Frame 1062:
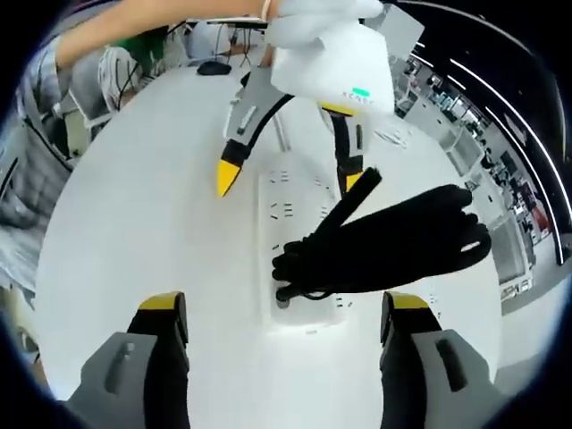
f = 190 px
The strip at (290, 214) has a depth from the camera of 191 mm.
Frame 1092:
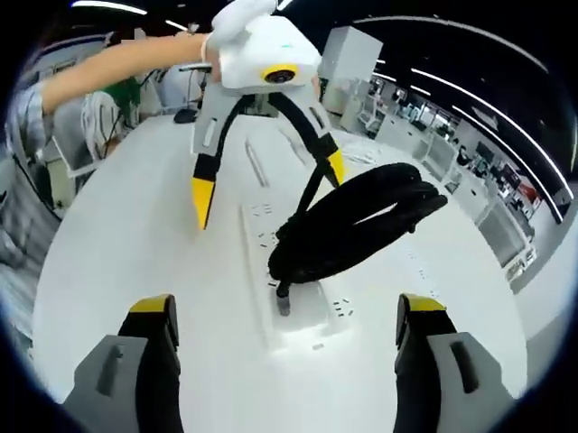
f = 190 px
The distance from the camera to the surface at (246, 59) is 87 mm.
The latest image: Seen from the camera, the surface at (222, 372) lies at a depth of 120 mm.
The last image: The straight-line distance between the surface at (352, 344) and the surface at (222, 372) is 134 mm.
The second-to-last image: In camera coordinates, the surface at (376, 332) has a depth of 171 mm.
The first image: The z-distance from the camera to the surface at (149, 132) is 240 mm.
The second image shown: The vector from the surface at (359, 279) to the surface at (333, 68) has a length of 4636 mm.
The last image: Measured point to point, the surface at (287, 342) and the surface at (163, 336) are 121 mm apart.
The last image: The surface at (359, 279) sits 226 mm from the camera.
